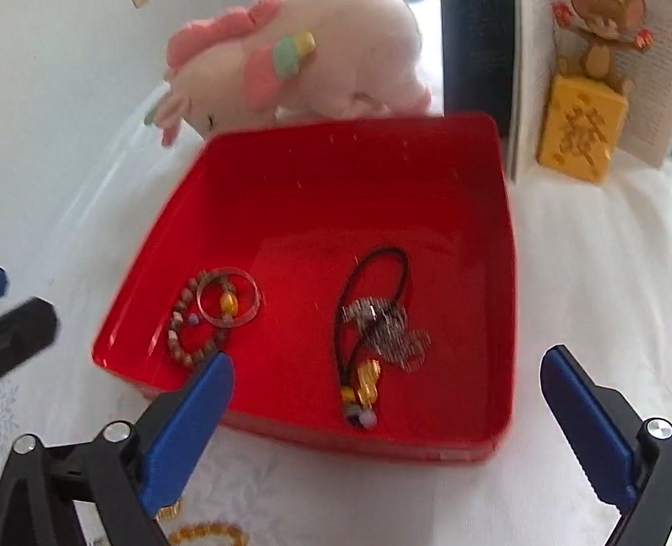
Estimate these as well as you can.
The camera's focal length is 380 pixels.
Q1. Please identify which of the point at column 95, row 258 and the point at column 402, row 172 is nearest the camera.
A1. the point at column 402, row 172

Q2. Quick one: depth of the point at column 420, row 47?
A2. 330 mm

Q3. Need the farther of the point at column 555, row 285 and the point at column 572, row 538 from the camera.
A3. the point at column 555, row 285

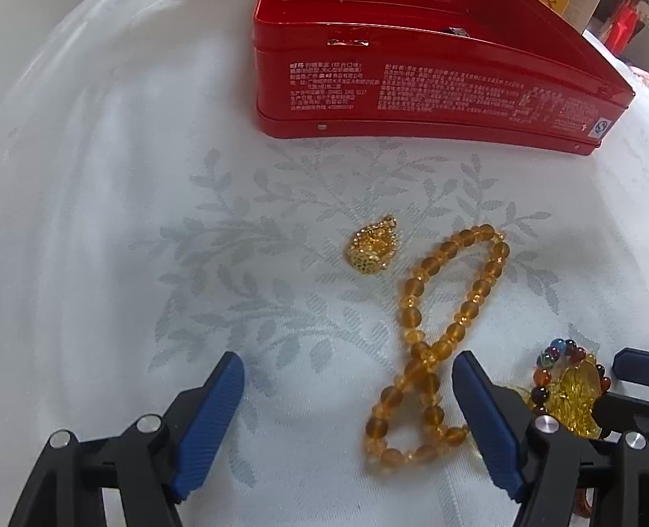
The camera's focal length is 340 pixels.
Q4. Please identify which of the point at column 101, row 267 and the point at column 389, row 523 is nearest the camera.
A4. the point at column 389, row 523

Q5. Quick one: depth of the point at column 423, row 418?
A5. 114 mm

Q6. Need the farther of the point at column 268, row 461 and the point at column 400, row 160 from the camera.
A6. the point at column 400, row 160

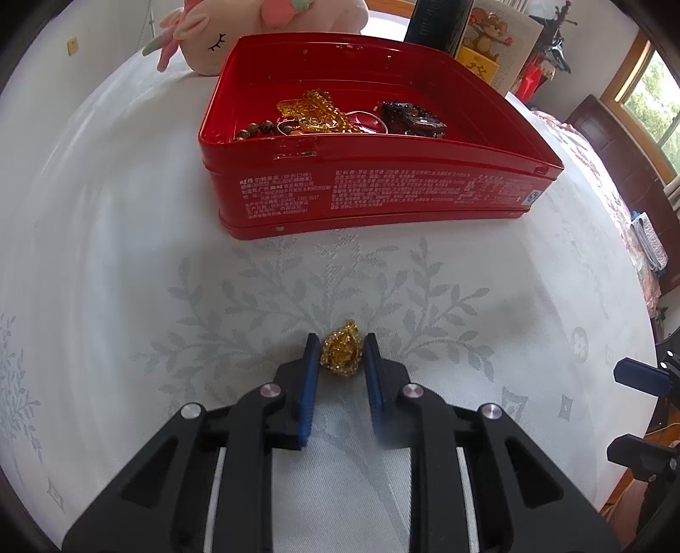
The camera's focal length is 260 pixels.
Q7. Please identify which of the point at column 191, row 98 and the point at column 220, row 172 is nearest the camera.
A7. the point at column 220, row 172

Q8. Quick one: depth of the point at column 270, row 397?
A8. 76 mm

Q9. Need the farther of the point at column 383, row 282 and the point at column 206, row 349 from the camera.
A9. the point at column 383, row 282

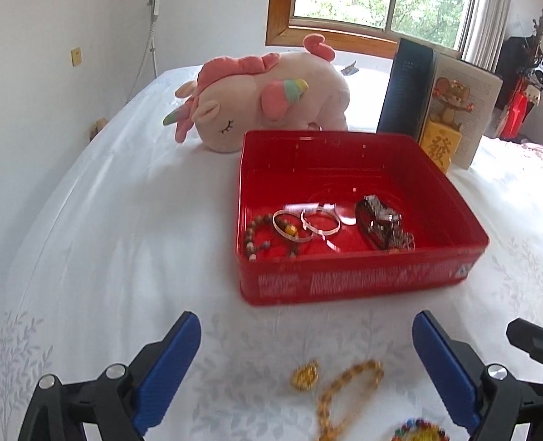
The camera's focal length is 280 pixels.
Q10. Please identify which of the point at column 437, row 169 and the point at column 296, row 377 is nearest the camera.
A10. the point at column 296, row 377

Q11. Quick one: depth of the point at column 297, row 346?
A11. 221 mm

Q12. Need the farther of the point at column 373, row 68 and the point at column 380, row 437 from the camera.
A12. the point at column 373, row 68

